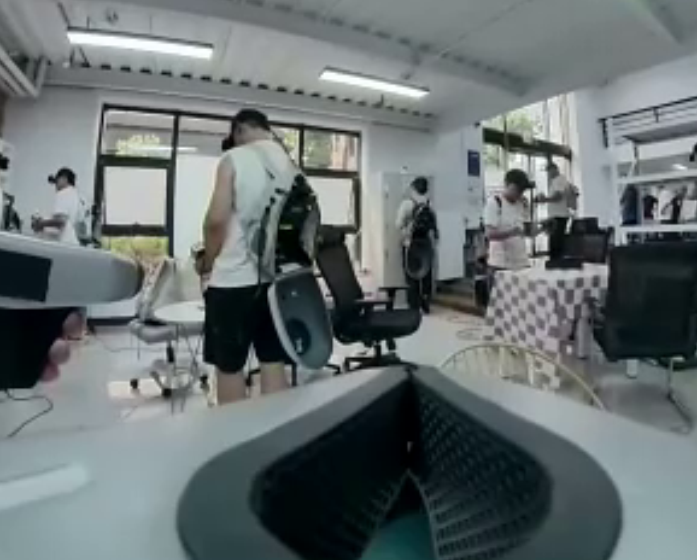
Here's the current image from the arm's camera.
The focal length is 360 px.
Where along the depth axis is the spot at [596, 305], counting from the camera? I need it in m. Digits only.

1.876

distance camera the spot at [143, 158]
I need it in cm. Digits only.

431.3

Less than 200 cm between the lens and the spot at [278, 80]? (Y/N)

N

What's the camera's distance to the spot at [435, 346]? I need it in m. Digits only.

3.298

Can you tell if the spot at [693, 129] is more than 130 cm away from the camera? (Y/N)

Y

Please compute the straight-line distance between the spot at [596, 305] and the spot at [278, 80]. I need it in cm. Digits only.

419.0

